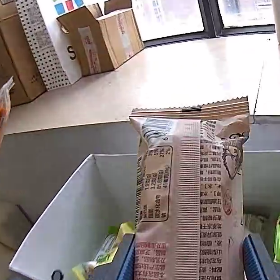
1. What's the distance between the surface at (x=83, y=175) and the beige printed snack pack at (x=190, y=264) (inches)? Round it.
12 in
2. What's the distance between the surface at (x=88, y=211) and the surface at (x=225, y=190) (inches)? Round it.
13 in
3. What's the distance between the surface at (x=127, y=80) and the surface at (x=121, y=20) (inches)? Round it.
11 in
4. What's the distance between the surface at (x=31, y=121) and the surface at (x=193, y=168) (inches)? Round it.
24 in
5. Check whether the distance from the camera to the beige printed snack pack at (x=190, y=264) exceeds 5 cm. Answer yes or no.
Yes
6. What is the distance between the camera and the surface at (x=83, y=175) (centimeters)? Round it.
39 cm
